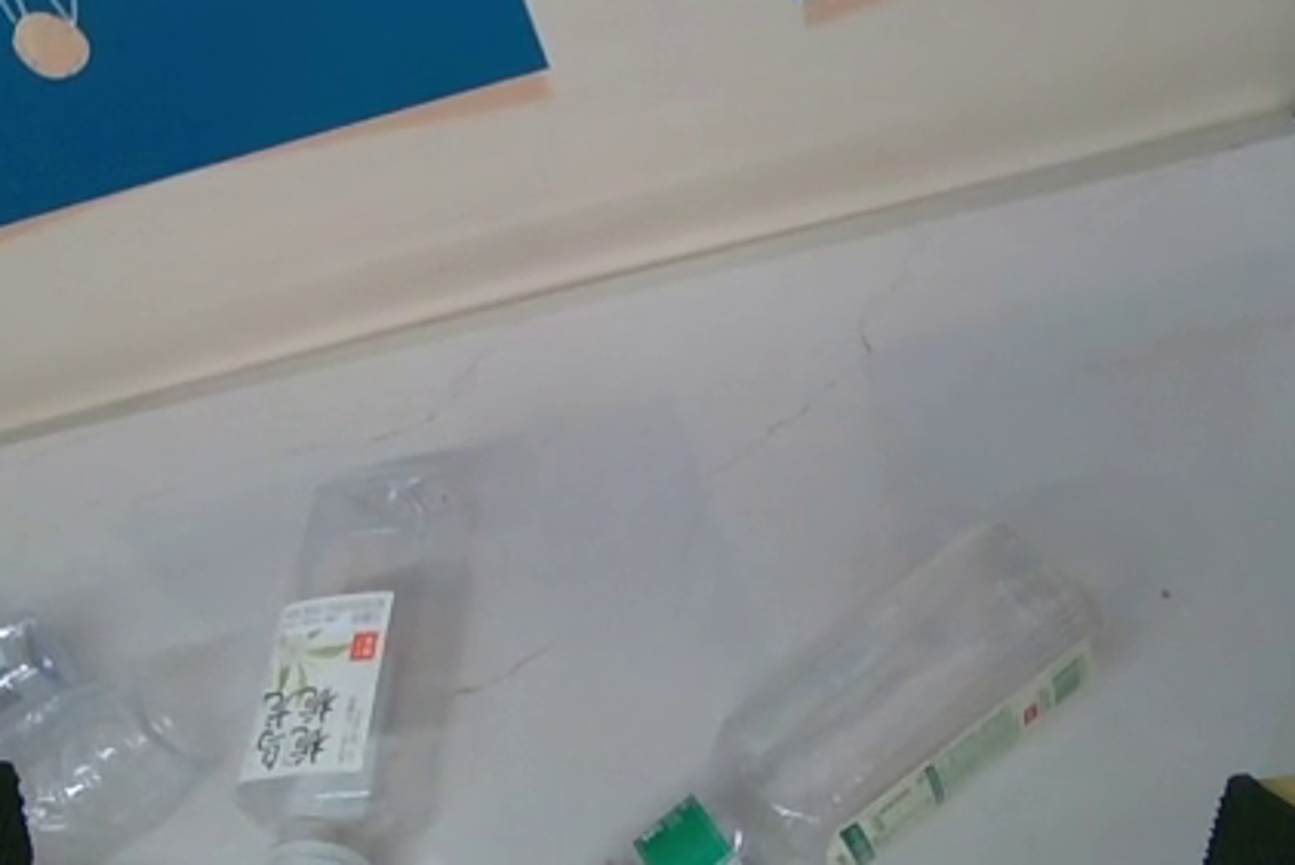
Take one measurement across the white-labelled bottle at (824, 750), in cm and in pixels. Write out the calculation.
Actual span ~ 6.9 cm
Edge pixels: (767, 681), (894, 836)
Apparent span = sqrt((894 - 767)**2 + (836 - 681)**2) = 200 px
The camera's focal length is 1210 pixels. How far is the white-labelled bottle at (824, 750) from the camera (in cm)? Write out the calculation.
Depth = focal length * actual span / apparent span = 1210 * 6.9 / 200 = 41.7 cm
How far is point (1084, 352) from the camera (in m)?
0.553
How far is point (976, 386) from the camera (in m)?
0.560
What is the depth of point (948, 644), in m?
0.413
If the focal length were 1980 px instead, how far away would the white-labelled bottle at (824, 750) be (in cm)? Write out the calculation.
Depth = focal length * actual span / apparent span = 1980 * 6.9 / 200 = 68.3 cm
